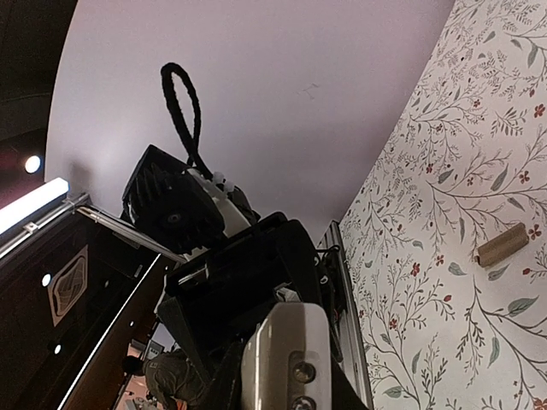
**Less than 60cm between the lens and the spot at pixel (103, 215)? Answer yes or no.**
no

